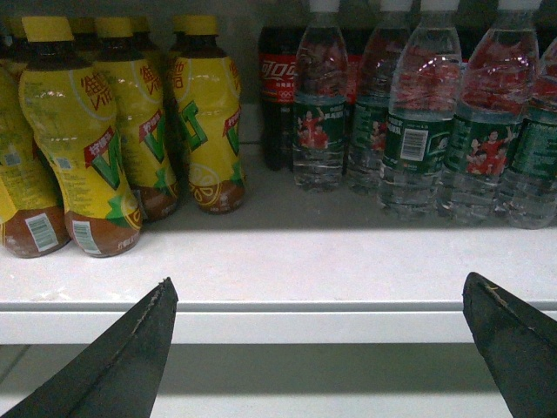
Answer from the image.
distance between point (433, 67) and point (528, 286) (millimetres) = 217
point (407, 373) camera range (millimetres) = 496
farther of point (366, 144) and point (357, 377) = point (357, 377)
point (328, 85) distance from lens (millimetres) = 391
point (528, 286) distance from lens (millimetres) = 306
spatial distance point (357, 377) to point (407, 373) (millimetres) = 74
